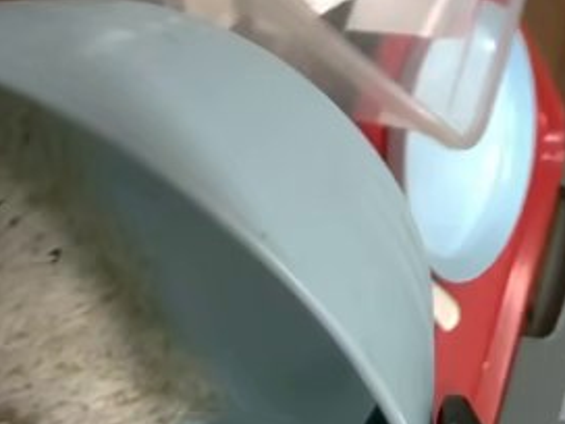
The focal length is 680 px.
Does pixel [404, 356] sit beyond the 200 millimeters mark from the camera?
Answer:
No
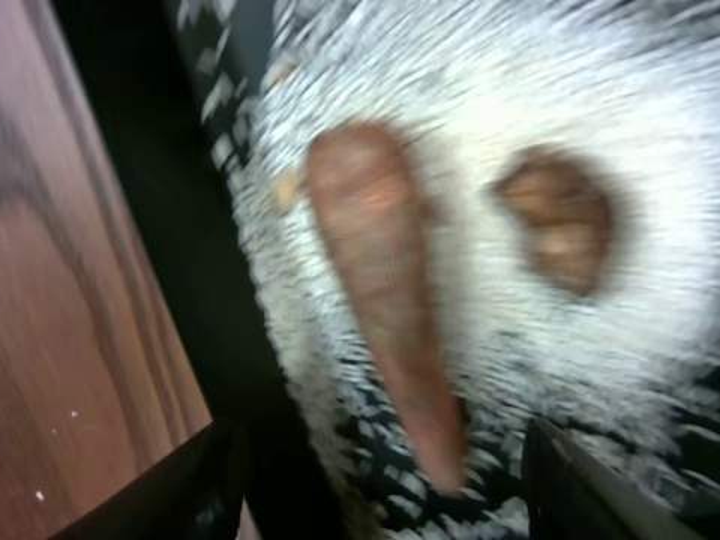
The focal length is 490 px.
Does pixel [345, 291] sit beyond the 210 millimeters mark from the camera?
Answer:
No
